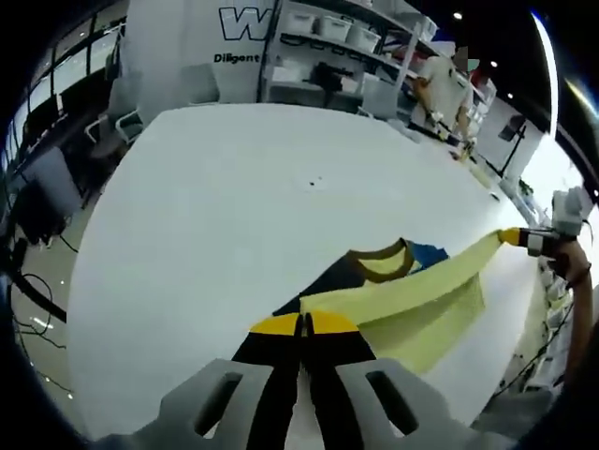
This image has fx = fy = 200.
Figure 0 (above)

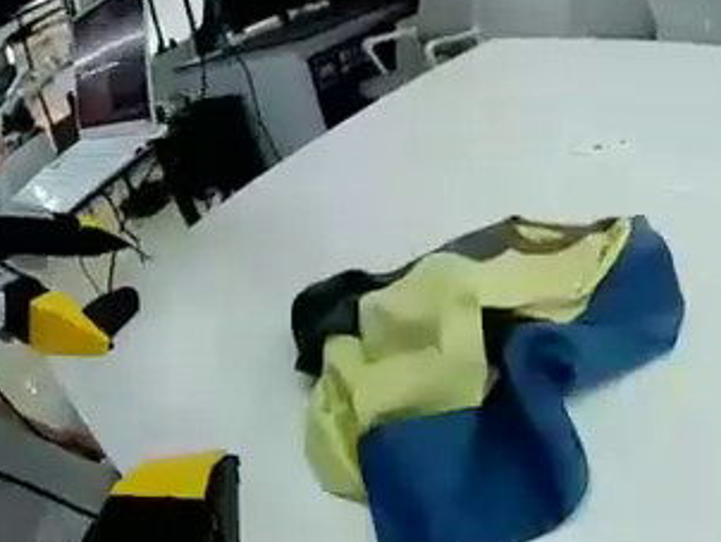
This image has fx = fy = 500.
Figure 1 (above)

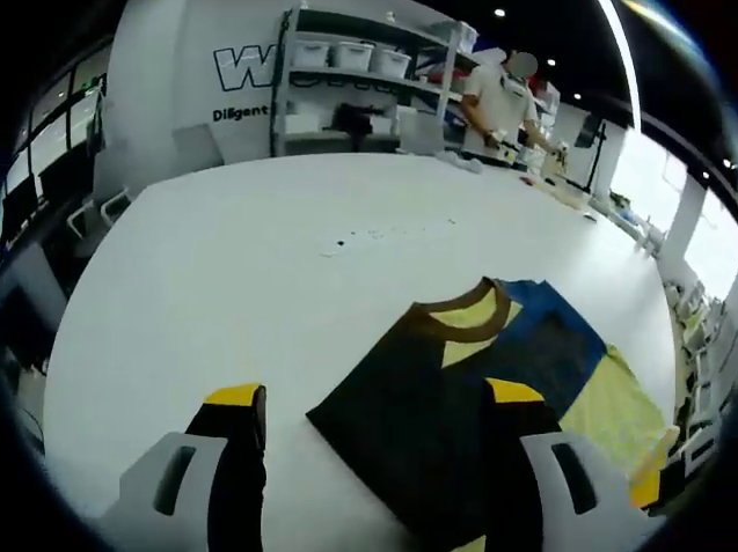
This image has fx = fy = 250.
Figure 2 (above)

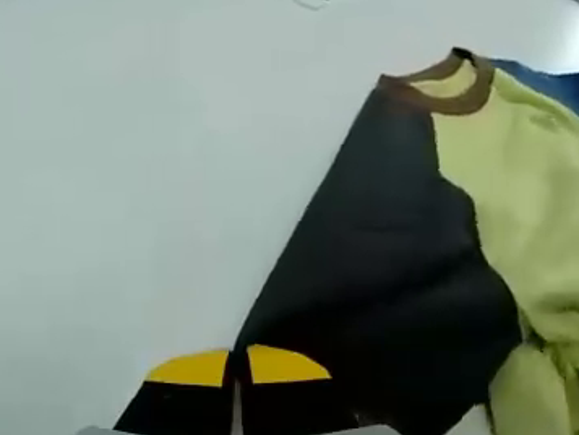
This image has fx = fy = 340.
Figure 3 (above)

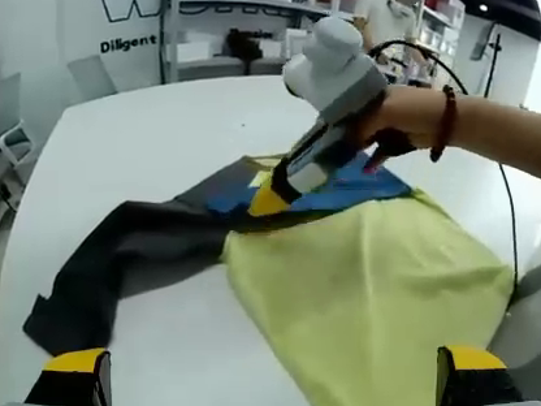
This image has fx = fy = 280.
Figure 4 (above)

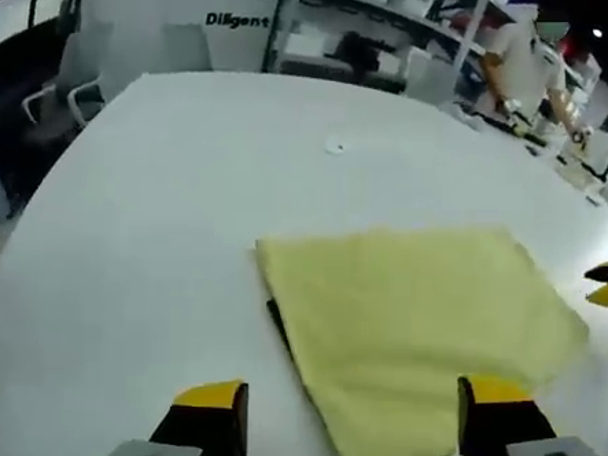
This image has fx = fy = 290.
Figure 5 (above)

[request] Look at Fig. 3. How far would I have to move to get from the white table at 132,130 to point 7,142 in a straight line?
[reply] 11.5 centimeters.
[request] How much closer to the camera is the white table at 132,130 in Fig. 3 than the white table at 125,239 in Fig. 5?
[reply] 4.0 centimeters.
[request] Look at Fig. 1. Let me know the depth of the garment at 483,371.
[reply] 29.2 centimeters.
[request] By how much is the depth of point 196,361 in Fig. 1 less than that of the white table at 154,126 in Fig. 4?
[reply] 12.7 centimeters.
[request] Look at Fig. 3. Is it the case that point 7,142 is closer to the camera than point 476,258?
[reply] No.
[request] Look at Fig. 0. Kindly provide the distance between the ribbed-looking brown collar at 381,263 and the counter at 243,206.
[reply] 24.4 centimeters.
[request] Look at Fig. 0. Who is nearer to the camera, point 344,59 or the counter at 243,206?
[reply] The counter at 243,206.
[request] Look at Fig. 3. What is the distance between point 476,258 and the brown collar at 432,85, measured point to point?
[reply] 15.9 centimeters.
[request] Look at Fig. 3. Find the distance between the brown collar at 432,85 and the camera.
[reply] 25.4 centimeters.
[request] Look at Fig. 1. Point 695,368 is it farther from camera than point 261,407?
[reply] No.
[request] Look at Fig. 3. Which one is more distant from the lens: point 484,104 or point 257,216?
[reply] Point 484,104.
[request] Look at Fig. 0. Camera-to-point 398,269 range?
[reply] 29.2 centimeters.
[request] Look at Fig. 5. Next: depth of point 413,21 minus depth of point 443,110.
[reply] 75.0 centimeters.
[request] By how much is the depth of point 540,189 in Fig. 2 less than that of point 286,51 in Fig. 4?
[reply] 128.2 centimeters.
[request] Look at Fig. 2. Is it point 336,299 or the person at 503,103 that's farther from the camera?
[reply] The person at 503,103.
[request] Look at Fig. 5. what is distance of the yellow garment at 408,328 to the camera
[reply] 22.0 centimeters.
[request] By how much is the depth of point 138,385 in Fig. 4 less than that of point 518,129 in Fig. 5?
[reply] 96.6 centimeters.
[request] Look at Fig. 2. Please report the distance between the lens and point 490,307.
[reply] 25.4 centimeters.
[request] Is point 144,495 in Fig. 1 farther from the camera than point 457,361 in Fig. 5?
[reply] No.
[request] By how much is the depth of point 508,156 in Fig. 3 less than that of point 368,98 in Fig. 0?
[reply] 155.0 centimeters.
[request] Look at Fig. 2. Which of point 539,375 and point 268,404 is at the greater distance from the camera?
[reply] Point 539,375.
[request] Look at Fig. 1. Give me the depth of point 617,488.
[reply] 23.7 centimeters.
